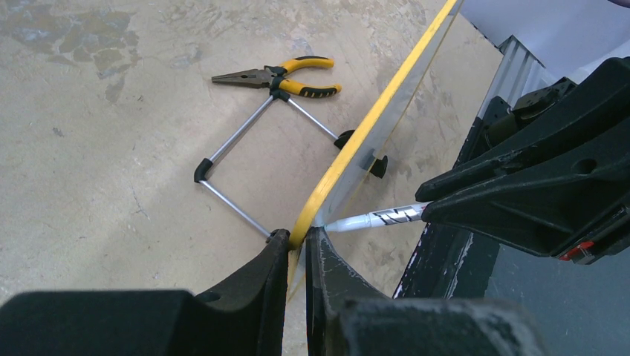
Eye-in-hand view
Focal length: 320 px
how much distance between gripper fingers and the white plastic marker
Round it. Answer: From the fingertips, the distance to the white plastic marker comes to 7 cm.
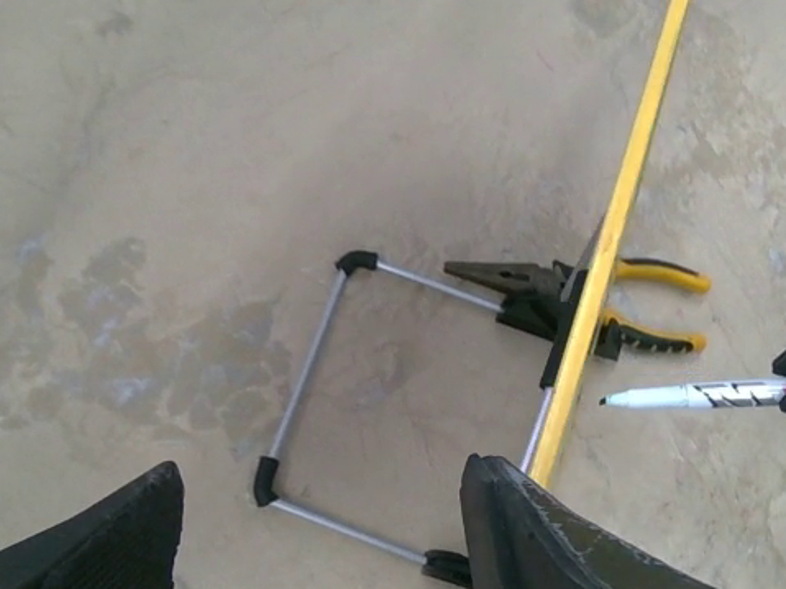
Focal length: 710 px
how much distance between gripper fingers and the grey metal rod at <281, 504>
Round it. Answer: From the fingertips, the distance to the grey metal rod at <281, 504> comes to 23 cm.
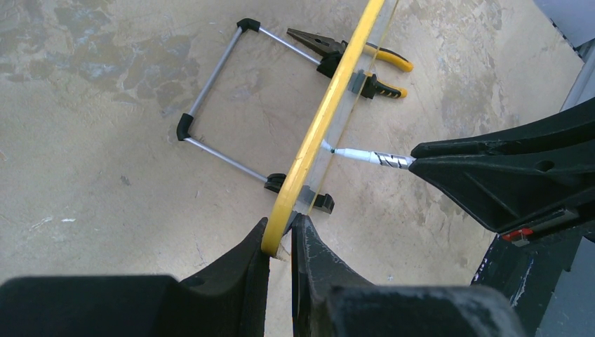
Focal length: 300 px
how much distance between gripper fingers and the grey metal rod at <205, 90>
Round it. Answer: From the fingertips, the distance to the grey metal rod at <205, 90> comes to 21 cm.
